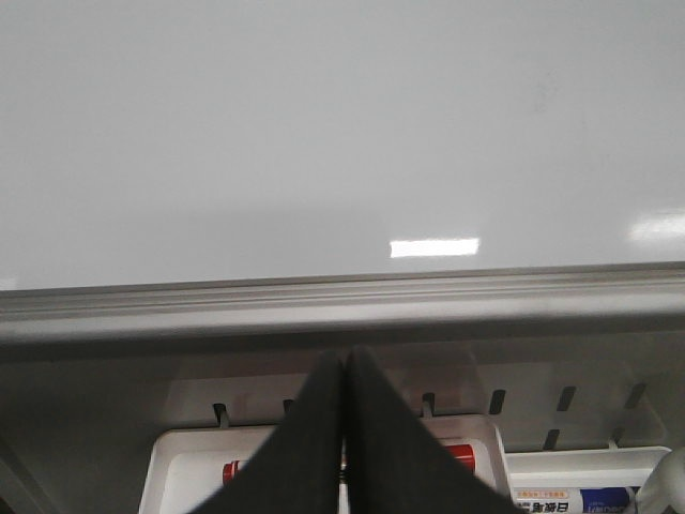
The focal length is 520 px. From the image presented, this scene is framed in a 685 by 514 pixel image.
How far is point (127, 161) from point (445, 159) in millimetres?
121

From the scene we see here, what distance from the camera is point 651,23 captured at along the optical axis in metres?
0.202

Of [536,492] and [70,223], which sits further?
[536,492]

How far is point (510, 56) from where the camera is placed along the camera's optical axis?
20.1 cm

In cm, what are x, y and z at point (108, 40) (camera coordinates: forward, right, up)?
(20.0, -9.0, 7.8)

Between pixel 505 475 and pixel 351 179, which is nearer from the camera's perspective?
pixel 351 179

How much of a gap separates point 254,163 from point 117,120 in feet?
0.176

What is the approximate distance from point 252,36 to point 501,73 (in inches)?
3.78

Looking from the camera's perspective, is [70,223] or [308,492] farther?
[70,223]

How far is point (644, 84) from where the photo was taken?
20.1 cm

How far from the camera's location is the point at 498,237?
200mm

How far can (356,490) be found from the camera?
91 mm

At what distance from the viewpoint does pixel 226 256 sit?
0.201 metres

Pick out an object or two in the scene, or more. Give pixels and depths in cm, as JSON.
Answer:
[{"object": "white tray", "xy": [171, 471], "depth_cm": 30.7}, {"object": "ledge", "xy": [343, 301], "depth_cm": 20.1}]

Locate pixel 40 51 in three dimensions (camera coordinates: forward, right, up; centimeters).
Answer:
(20.0, -11.6, 7.3)

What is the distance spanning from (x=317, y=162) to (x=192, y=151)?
0.048 m

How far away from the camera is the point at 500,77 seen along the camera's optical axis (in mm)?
201

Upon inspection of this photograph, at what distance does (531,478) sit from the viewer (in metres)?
0.349
